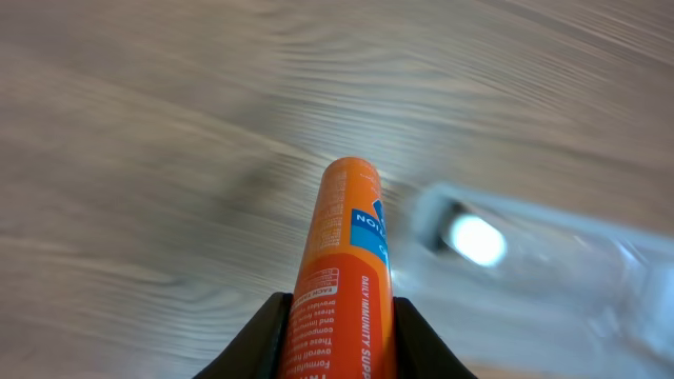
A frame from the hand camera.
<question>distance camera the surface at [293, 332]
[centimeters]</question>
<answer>about 7.5 cm</answer>
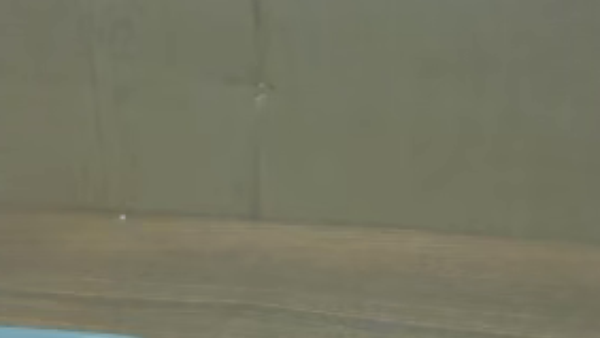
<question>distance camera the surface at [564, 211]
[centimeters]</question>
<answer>about 61.3 cm</answer>
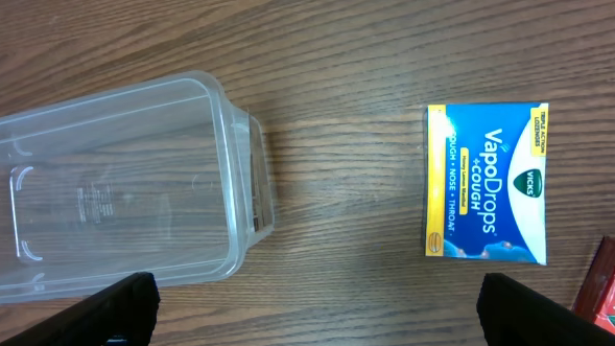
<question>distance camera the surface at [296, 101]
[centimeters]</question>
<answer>about 30.3 cm</answer>
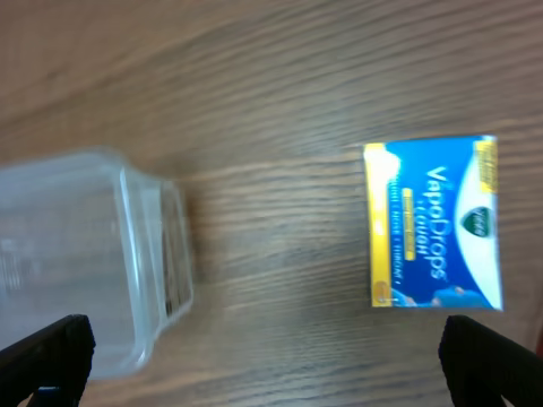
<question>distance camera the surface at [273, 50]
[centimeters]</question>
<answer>about 29.6 cm</answer>
